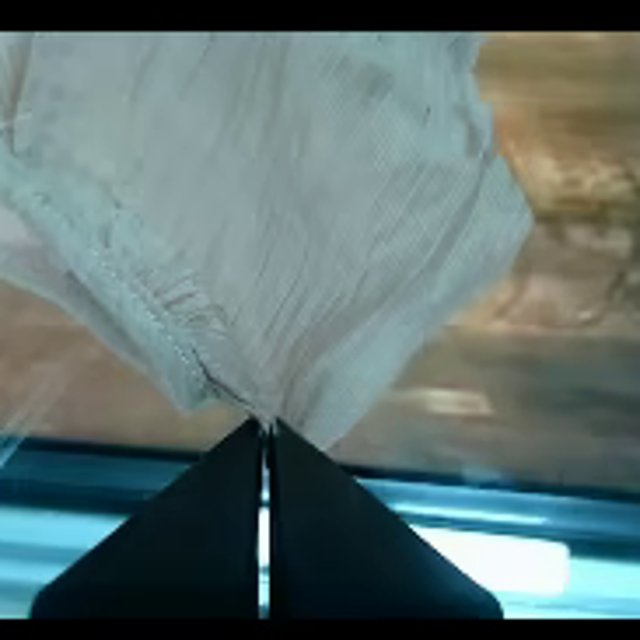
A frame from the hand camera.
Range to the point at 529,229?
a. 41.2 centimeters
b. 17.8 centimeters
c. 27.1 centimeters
c. 27.1 centimeters
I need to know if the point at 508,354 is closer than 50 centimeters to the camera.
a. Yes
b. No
a. Yes
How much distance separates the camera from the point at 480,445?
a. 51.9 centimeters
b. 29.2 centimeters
b. 29.2 centimeters
